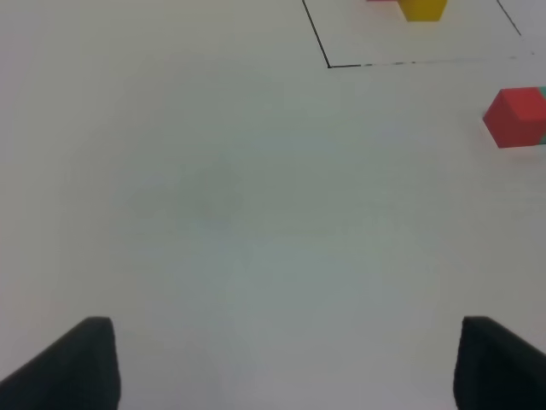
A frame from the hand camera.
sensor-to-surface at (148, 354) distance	34.8 cm
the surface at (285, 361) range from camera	35.3 cm
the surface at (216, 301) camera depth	37.4 cm
